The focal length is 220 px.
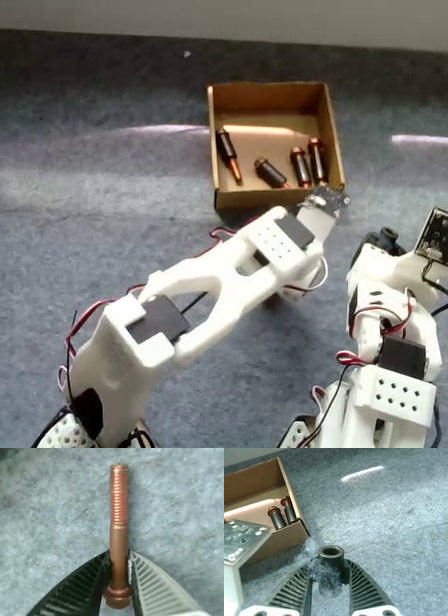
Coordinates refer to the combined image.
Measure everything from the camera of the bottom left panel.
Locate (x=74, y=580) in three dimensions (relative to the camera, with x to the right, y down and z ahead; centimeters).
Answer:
(-1.7, 2.2, 10.2)

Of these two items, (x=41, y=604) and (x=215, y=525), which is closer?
(x=41, y=604)

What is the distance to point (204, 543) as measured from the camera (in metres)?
0.116

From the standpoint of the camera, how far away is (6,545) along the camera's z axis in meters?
0.125

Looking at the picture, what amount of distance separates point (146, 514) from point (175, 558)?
3.1cm

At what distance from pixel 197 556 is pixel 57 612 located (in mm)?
78

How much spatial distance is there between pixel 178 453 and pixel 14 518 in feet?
0.299

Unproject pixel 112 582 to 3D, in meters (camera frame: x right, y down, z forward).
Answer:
(0.001, 0.028, 0.120)

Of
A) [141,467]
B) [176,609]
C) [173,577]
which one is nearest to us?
[176,609]

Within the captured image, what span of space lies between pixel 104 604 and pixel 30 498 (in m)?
0.076

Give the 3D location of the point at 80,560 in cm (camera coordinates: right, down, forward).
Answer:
(-1.8, 1.6, 12.6)

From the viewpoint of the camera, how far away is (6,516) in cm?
11.9

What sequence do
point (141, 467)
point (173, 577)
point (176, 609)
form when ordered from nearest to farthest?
point (176, 609) → point (141, 467) → point (173, 577)

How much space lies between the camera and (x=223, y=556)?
0.387 ft

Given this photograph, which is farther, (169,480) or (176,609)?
(169,480)

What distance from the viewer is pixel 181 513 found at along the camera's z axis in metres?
0.111

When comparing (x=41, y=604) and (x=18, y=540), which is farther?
(x=18, y=540)

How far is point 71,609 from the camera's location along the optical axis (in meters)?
0.087

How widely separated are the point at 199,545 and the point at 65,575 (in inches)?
3.11

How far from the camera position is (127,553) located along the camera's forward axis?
0.384 ft

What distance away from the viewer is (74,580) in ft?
0.335

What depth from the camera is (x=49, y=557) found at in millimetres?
126

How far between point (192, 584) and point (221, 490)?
0.185ft
